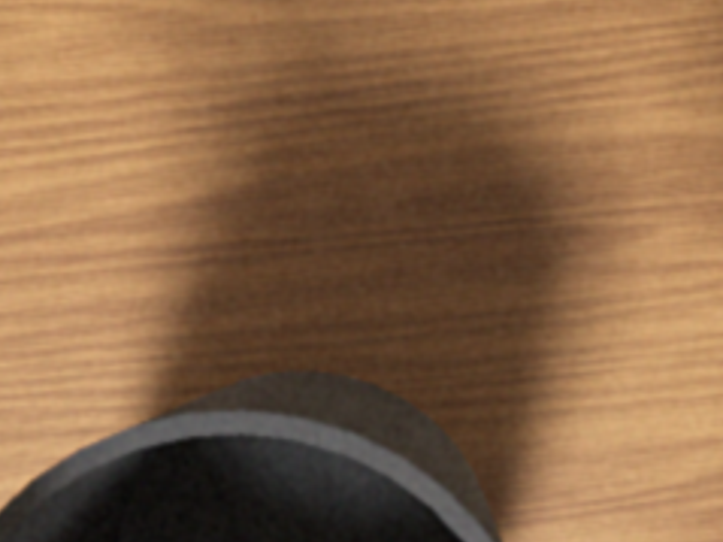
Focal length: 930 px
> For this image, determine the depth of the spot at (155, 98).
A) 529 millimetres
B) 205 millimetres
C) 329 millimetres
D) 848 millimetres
B
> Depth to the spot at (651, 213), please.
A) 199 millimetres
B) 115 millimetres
A
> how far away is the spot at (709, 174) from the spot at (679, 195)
8 millimetres.
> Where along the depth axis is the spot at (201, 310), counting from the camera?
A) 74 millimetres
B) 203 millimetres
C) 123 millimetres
B
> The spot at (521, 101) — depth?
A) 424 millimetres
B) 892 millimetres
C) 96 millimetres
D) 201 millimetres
D
